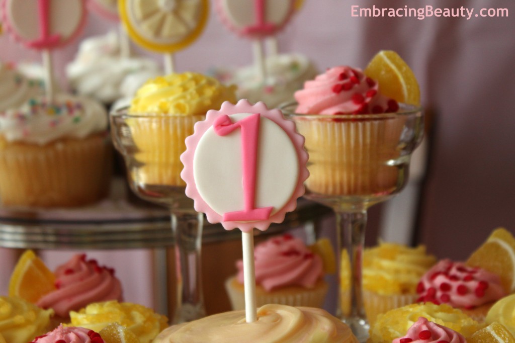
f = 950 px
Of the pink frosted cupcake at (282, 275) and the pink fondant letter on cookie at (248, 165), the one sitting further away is the pink frosted cupcake.
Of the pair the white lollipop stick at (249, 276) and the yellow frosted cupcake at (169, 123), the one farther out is the yellow frosted cupcake.
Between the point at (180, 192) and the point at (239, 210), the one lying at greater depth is the point at (180, 192).
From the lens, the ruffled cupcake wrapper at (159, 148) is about 501 mm away.
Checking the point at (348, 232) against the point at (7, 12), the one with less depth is the point at (348, 232).
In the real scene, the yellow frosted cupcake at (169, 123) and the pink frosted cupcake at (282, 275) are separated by 145 mm, point to point.
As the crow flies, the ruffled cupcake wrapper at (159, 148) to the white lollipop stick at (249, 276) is 112 mm.
